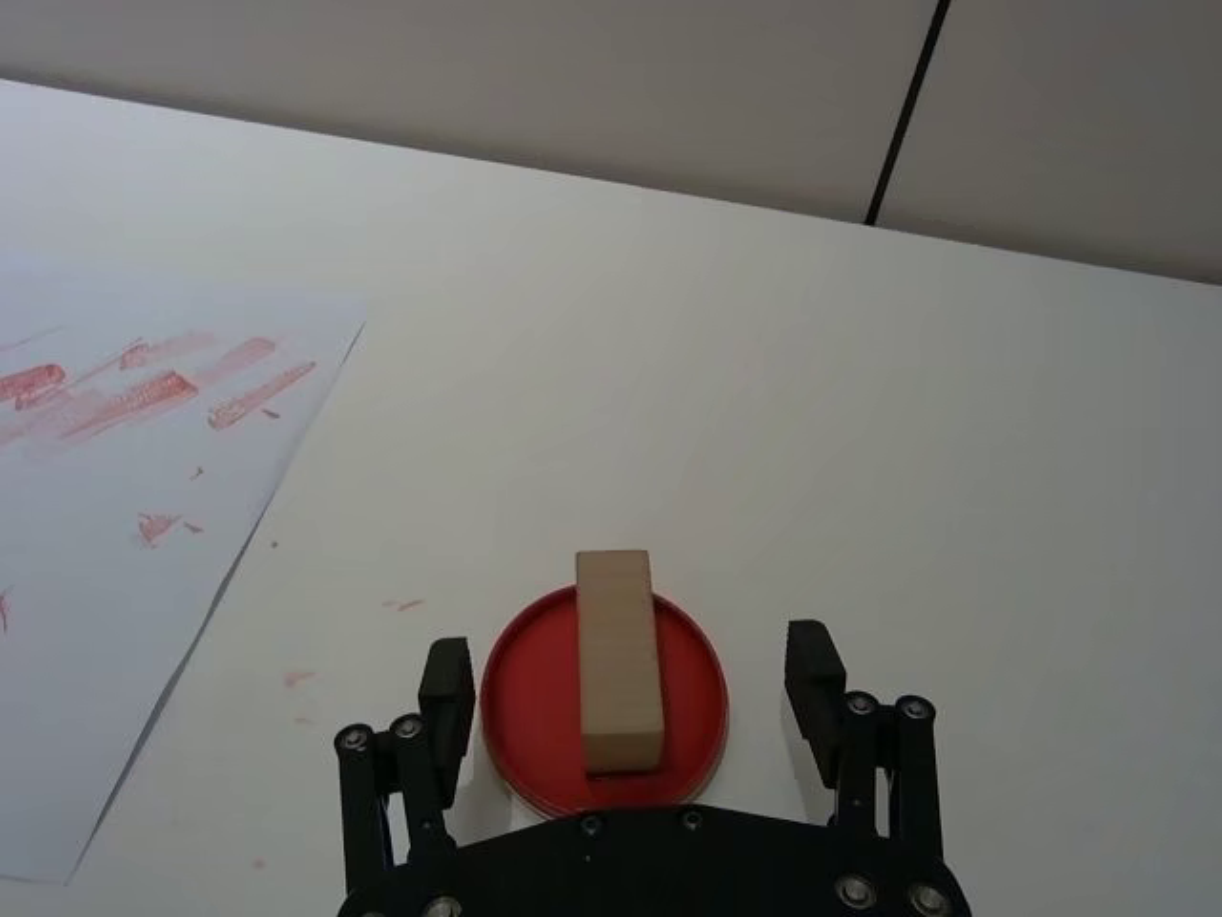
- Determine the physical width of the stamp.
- 0.017 m
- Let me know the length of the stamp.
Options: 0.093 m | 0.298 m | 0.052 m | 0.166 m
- 0.052 m
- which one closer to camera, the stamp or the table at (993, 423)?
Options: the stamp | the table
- the stamp
